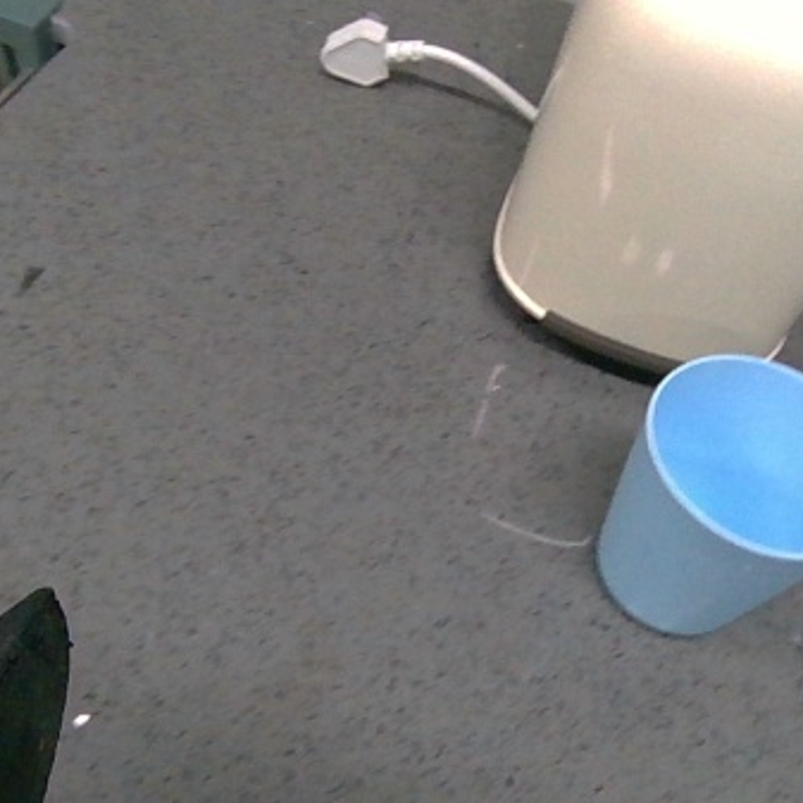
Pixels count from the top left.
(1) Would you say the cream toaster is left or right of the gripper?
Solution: Right
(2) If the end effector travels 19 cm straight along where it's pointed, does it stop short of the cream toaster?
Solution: Yes
